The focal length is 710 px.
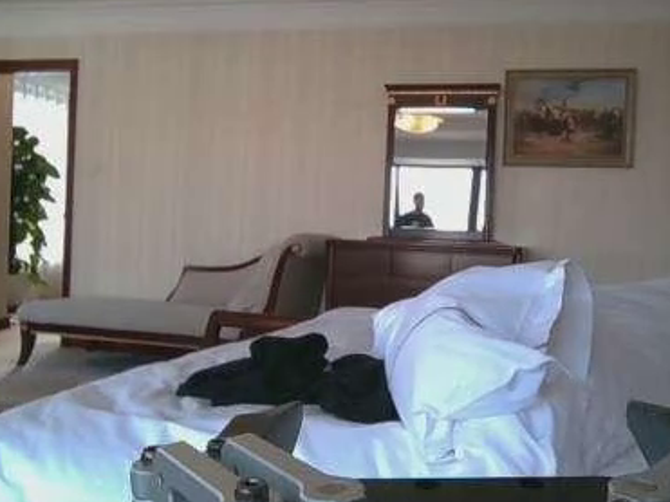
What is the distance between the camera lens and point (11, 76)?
18.328ft

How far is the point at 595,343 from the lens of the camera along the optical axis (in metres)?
1.162

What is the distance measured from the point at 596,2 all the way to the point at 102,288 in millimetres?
3825

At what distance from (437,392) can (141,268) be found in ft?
14.786

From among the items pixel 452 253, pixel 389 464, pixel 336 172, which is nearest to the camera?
pixel 389 464

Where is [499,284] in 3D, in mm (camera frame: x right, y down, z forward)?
(251, 51, 1068)

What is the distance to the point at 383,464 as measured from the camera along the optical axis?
901mm

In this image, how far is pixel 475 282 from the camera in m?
1.073

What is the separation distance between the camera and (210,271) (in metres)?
4.889

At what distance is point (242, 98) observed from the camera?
4902 mm

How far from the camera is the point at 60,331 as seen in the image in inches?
177.66

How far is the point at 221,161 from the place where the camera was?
4955mm

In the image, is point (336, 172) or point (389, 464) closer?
point (389, 464)

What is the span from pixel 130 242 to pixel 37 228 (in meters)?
1.160

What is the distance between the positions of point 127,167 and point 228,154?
0.769 meters

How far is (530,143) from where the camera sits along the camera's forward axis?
427.7 centimetres

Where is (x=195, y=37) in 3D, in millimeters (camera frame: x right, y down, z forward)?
(-936, -1462, 5012)

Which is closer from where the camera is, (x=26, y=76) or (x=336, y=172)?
(x=336, y=172)

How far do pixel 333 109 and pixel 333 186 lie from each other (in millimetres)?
508

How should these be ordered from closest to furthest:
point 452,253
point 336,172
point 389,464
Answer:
point 389,464
point 452,253
point 336,172

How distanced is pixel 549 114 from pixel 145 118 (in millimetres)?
2764

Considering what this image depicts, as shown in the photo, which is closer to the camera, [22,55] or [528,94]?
[528,94]

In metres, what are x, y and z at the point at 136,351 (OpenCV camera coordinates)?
(-1.293, 0.660, 4.883)
